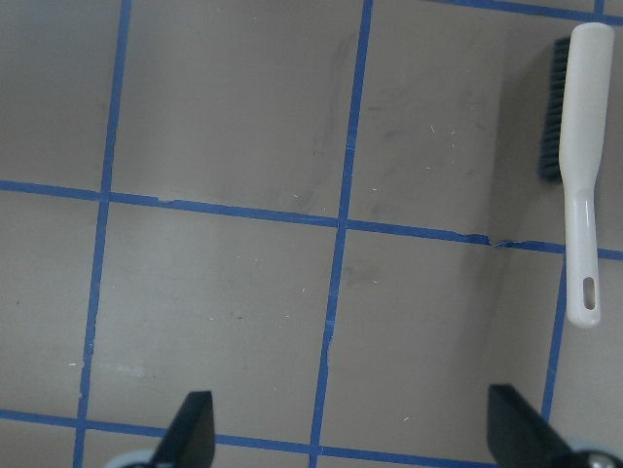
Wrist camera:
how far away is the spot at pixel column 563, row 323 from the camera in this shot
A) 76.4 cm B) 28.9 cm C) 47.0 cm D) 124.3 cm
C
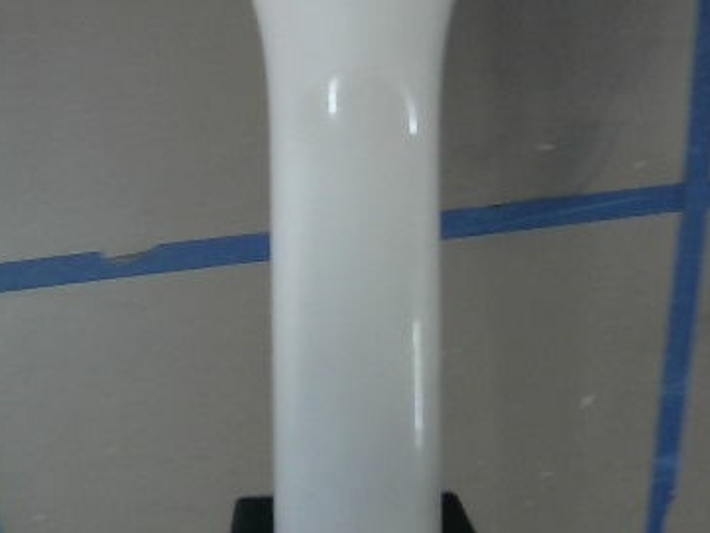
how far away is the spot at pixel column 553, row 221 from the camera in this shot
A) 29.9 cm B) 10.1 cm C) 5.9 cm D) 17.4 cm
A
